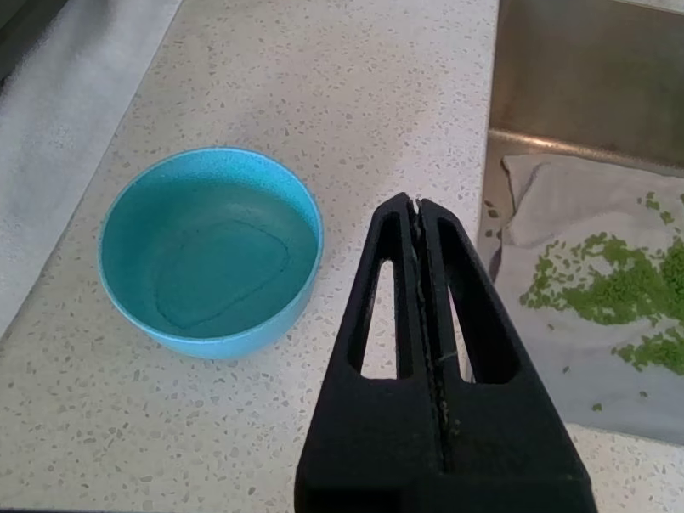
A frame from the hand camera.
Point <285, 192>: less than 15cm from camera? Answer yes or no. no
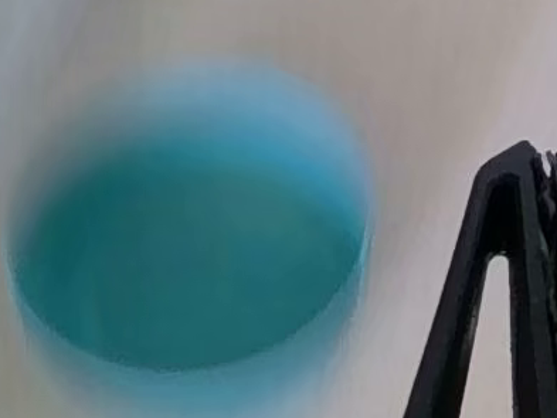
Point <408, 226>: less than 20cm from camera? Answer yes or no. no
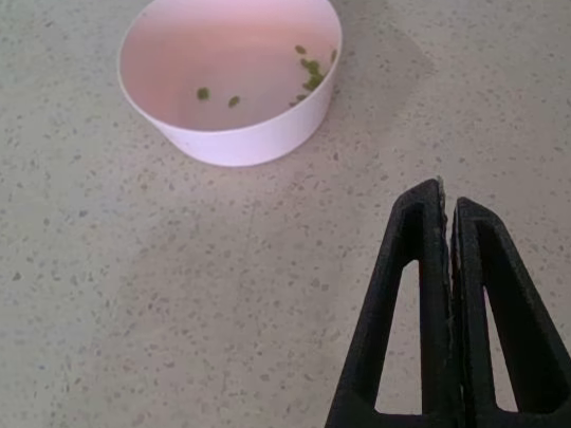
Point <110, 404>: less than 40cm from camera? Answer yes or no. yes
